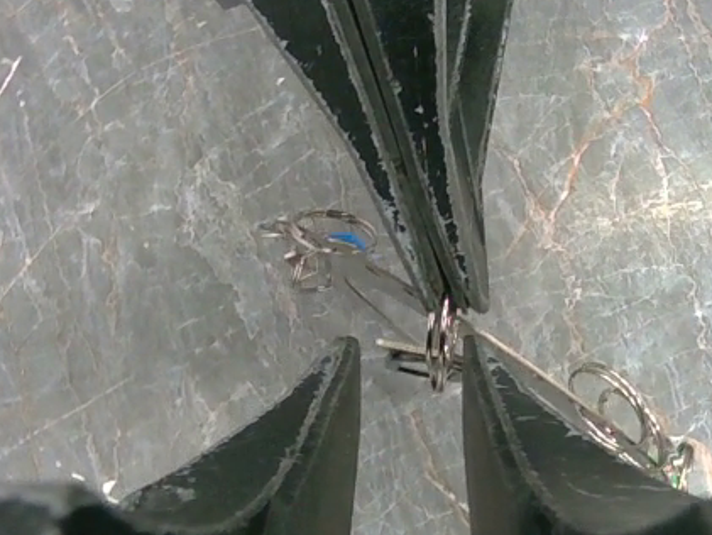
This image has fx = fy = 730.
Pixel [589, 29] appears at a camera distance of 34.2 centimetres.
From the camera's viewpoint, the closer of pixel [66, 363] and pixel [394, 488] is pixel [394, 488].
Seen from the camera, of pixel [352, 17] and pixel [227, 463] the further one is pixel [352, 17].
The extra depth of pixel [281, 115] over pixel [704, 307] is 6.5 centimetres.
